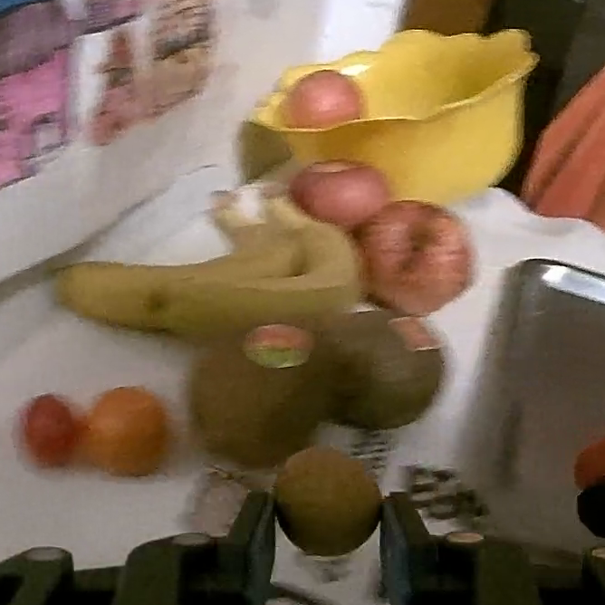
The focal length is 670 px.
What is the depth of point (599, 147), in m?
0.826
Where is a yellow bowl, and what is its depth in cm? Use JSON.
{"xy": [438, 127], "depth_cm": 40.2}
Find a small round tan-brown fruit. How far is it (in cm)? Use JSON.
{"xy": [328, 498], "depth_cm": 15.8}
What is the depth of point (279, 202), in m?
0.389
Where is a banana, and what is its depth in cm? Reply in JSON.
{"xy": [121, 294], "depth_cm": 29.2}
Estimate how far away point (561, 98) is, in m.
0.793
